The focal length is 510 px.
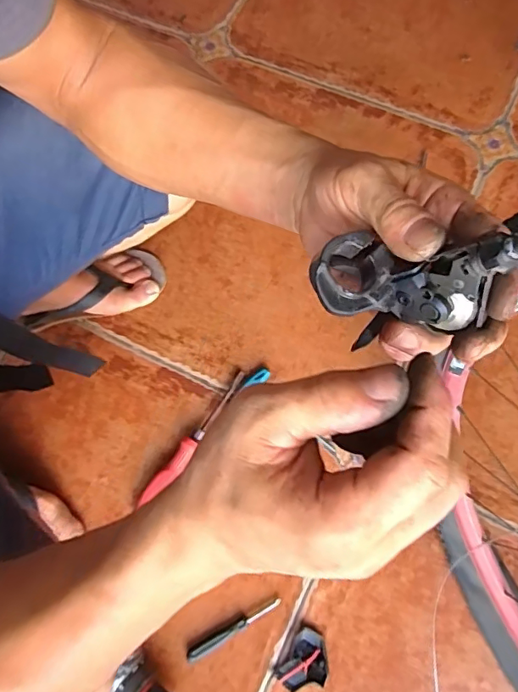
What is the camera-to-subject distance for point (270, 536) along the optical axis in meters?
0.188

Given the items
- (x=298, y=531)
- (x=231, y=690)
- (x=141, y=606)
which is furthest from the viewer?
(x=231, y=690)

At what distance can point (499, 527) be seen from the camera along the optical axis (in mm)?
598

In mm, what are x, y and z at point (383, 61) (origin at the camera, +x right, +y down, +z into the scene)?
(197, -454, 754)

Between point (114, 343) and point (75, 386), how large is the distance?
0.239 feet

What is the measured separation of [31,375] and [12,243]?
197 millimetres

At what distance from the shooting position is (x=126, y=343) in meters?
0.726

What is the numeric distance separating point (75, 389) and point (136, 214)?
0.351m

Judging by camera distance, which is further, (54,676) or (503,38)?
(503,38)

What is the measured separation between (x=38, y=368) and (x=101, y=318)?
12.9cm

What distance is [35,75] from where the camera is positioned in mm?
318

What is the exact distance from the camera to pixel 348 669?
59.4 cm

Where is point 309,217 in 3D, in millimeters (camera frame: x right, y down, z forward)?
(29, -72, 279)

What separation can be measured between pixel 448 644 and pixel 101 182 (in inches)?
23.03

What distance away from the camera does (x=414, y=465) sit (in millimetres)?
173

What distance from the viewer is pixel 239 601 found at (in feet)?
2.054

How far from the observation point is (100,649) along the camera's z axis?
0.760 feet

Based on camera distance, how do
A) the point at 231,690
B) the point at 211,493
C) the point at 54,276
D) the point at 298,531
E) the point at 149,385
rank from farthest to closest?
the point at 149,385 → the point at 231,690 → the point at 54,276 → the point at 211,493 → the point at 298,531

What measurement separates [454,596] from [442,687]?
0.086 meters

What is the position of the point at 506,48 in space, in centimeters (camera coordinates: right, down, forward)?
(39.7, -47.9, 73.5)

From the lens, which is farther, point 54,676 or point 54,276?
point 54,276

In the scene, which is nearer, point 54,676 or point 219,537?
point 219,537

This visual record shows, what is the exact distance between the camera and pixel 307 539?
0.592 ft
